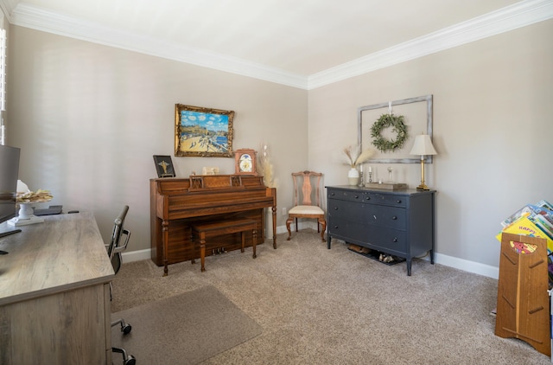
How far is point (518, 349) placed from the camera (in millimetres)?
1847

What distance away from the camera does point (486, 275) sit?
3010mm

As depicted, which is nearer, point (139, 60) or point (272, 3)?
point (272, 3)

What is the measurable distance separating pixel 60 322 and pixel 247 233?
3096 mm

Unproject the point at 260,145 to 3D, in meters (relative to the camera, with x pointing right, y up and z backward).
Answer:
(-0.25, 0.58, -4.52)

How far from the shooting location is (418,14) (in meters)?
2.89

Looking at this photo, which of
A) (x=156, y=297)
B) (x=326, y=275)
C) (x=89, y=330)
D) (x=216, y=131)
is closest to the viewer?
(x=89, y=330)

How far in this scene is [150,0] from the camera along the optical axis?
2666 millimetres

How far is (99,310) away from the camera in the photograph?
1139mm

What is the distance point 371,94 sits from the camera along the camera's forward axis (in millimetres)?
4074

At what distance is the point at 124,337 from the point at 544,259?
9.22ft

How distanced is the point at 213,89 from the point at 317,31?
1594mm

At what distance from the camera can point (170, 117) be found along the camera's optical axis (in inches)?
144

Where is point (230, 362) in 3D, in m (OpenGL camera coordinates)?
(-0.28, -1.08, -1.72)

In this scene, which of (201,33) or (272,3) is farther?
(201,33)

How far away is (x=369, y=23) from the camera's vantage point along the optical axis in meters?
3.09

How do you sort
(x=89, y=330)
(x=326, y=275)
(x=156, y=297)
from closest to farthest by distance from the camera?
(x=89, y=330) → (x=156, y=297) → (x=326, y=275)

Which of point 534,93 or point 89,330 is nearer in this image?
point 89,330

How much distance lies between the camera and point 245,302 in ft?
8.13

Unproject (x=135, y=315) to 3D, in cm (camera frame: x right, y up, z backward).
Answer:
(-111, -104, -225)

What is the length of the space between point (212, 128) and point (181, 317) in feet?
8.29

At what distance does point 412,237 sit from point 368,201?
62cm

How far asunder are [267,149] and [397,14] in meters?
2.47
